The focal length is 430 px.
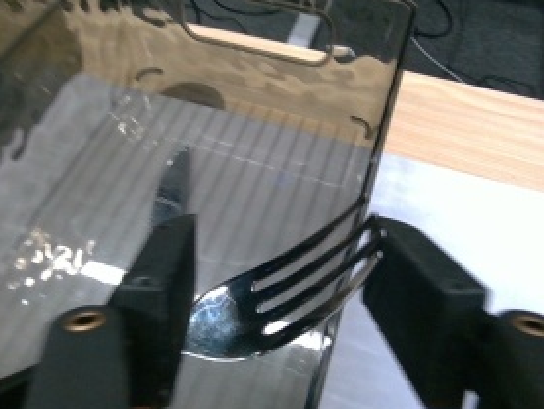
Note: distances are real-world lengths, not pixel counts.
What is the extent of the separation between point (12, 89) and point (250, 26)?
1.24 metres

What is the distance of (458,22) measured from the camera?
56.14 inches

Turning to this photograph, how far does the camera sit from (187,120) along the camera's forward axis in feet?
0.82

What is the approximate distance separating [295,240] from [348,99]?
0.289 ft

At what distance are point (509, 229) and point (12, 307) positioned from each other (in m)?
0.24

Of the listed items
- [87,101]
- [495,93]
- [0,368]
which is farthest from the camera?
[495,93]

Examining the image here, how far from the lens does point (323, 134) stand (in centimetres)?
24.7

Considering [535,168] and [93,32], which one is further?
[535,168]

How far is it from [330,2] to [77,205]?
159 millimetres

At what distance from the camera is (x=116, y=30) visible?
0.779ft

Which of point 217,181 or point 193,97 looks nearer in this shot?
point 217,181

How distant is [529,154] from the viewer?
0.867ft

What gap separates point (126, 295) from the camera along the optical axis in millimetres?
70

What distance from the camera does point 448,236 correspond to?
21.4 centimetres

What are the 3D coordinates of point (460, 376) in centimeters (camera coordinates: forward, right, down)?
(7.7, 3.3, 3.0)

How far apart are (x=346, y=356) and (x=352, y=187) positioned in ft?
0.29

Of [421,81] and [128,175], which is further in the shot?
[421,81]

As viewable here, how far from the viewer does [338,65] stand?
230 mm

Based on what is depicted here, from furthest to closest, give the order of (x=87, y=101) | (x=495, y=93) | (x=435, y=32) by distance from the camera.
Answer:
1. (x=435, y=32)
2. (x=495, y=93)
3. (x=87, y=101)

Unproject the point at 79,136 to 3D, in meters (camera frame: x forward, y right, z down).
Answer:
(0.235, -0.109, -0.038)

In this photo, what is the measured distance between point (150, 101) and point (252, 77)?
2.50 inches

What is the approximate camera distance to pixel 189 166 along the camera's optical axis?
0.23m

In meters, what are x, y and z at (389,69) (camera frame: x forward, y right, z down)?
(0.219, 0.058, -0.067)
